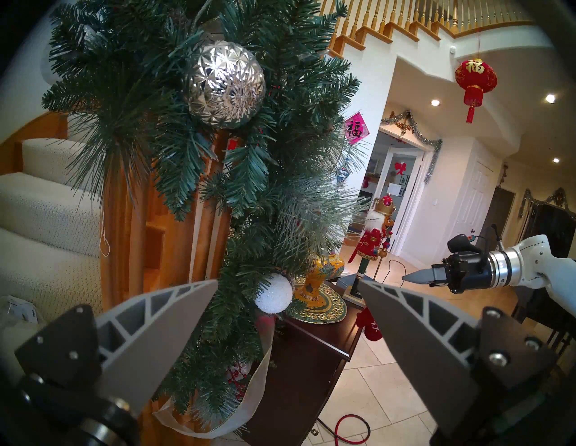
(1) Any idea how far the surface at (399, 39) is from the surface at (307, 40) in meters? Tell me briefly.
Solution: I'd say 2.404m.
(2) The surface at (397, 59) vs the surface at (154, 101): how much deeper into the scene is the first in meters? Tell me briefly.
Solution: That's about 1.668m.
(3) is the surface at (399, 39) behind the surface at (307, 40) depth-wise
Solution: yes
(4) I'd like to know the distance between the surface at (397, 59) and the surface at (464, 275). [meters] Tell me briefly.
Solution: It's about 2.361m.
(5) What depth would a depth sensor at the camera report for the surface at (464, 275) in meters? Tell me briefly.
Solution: Approximately 0.367m.
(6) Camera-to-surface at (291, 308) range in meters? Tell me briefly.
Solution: Approximately 0.434m.
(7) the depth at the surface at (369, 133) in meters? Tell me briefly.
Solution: Somewhere near 1.895m.
